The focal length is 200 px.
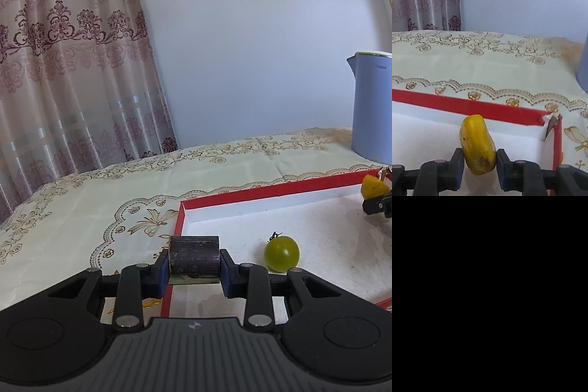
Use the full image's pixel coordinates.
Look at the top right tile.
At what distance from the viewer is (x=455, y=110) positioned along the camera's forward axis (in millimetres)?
215

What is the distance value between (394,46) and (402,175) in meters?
0.432

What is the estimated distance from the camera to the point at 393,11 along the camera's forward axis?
2.876 feet

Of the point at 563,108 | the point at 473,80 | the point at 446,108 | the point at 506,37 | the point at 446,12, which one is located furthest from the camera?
the point at 446,12

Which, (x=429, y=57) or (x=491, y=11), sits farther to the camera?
(x=491, y=11)

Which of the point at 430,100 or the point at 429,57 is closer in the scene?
the point at 430,100

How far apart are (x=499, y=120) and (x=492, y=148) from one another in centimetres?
8.0

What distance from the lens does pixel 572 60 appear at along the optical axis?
0.373m

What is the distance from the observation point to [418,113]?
0.744ft

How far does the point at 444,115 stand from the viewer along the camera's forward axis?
0.219 metres

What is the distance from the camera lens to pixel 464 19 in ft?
4.038

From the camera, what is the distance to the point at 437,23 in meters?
1.167

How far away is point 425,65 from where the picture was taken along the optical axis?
0.350m

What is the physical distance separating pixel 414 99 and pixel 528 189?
0.187 m

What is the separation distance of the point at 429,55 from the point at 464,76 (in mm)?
116

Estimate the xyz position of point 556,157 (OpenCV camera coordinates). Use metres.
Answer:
(0.055, 0.048, 0.152)

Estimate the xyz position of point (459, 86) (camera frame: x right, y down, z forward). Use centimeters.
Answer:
(-4.5, -1.7, 29.2)
